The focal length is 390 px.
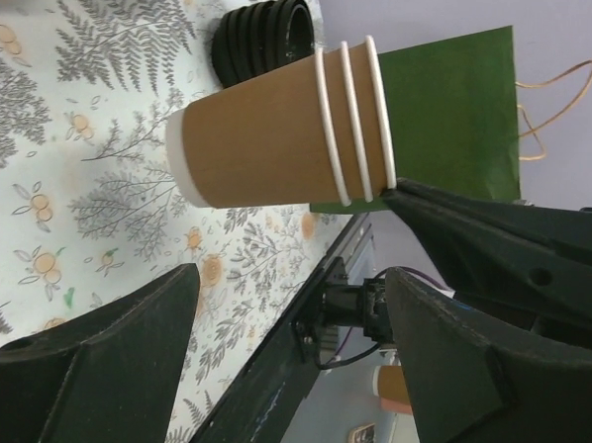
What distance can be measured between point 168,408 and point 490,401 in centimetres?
9.1

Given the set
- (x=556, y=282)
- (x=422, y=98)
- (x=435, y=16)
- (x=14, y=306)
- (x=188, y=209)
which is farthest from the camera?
(x=435, y=16)

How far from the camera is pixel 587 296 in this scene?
0.16 metres

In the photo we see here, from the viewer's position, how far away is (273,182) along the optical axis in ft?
0.67

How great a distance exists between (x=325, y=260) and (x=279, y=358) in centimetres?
19.1

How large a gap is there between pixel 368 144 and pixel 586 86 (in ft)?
1.89

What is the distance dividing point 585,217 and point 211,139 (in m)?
0.18

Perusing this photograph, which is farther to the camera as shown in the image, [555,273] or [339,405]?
[339,405]

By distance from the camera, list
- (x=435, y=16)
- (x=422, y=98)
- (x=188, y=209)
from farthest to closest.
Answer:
1. (x=435, y=16)
2. (x=422, y=98)
3. (x=188, y=209)

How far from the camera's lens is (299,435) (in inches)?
20.13

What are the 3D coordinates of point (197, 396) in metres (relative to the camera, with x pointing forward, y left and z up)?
(0.341, 0.088, -0.155)

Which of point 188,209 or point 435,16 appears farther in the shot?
point 435,16

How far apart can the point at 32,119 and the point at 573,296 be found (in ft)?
0.97

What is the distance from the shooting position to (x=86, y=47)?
0.26 metres

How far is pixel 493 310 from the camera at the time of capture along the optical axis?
20.2 cm

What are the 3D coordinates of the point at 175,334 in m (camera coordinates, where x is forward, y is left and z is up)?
(0.122, 0.038, -0.036)

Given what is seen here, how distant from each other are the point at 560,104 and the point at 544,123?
0.04 meters

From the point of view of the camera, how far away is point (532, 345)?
0.07m

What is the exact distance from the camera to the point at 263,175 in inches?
7.90

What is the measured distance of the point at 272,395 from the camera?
0.45 meters

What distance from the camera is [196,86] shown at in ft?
1.19

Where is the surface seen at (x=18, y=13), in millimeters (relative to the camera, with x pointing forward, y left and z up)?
(225, 162, 121)

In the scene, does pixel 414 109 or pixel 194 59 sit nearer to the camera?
pixel 194 59
